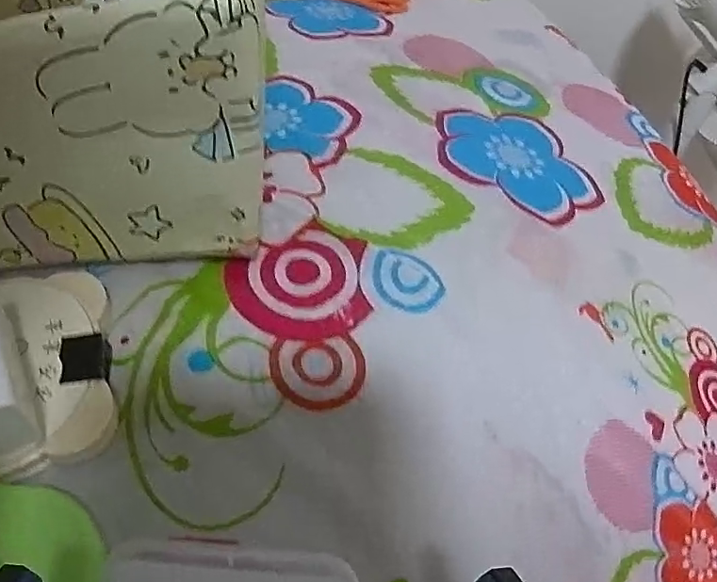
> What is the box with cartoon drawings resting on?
The floral tablecloth.
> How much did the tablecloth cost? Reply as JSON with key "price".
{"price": "can't tell from the photo"}
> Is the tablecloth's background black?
No, it's white.
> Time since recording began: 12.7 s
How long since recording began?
12.7 s
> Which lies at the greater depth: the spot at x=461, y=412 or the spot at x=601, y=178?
The spot at x=601, y=178.
